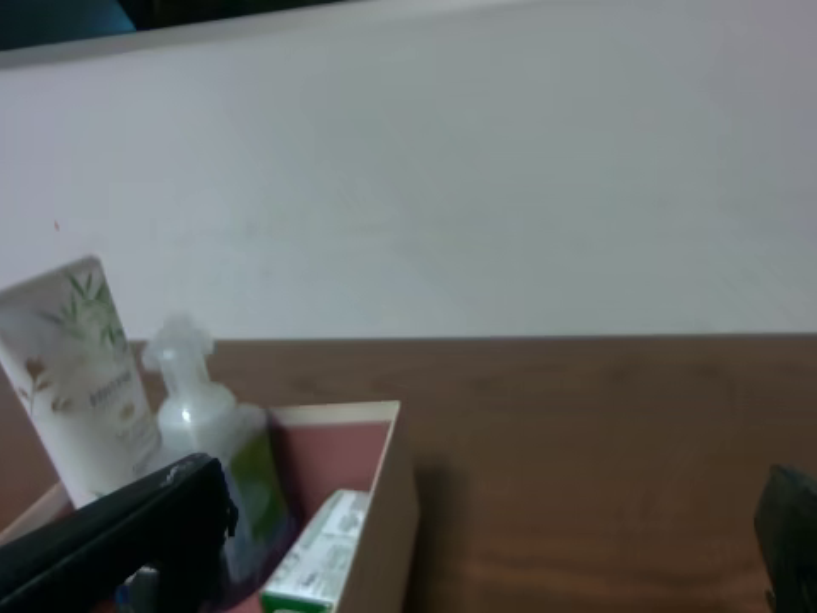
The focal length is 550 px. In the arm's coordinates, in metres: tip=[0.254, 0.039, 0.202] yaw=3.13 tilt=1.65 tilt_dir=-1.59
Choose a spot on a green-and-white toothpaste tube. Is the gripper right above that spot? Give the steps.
Green-and-white toothpaste tube: pixel (50, 320)
Spot straight below the gripper: below the image
Offset right in the image ≈ -0.226 m
Offset up in the image ≈ 0.178 m
Image right, in the arm's axes = (cos(yaw), sin(yaw)) = (cos(3.13), sin(3.13)) = (-1.000, 0.012)
Image up, in the arm's axes = (-sin(yaw), cos(yaw)) = (-0.012, -1.000)
Move = offset right · image right + offset up · image up = -0.226 · (-1.000, 0.012) + 0.178 · (-0.012, -1.000) = (0.224, -0.181) m
New position = tip + move = (0.254, 0.039) + (0.224, -0.181) = (0.478, -0.142) m
Distance to move = √(0.224² + (-0.181)²) = 0.288 m
Lined up (within 0.02 m)? 0.288 ≥ 0.02, so no
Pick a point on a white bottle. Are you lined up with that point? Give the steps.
White bottle: pixel (215, 426)
Spot straight below the gripper: below the image
Offset right in the image ≈ -0.165 m
Offset up in the image ≈ 0.184 m
Image right, in the arm's axes = (cos(yaw), sin(yaw)) = (cos(3.13), sin(3.13)) = (-1.000, 0.012)
Image up, in the arm's axes = (-sin(yaw), cos(yaw)) = (-0.012, -1.000)
Move = offset right · image right + offset up · image up = -0.165 · (-1.000, 0.012) + 0.184 · (-0.012, -1.000) = (0.163, -0.186) m
New position = tip + move = (0.254, 0.039) + (0.163, -0.186) = (0.417, -0.147) m
Distance to move = √(0.163² + (-0.186)²) = 0.247 m
Lined up (within 0.02 m)? 0.247 ≥ 0.02, so no
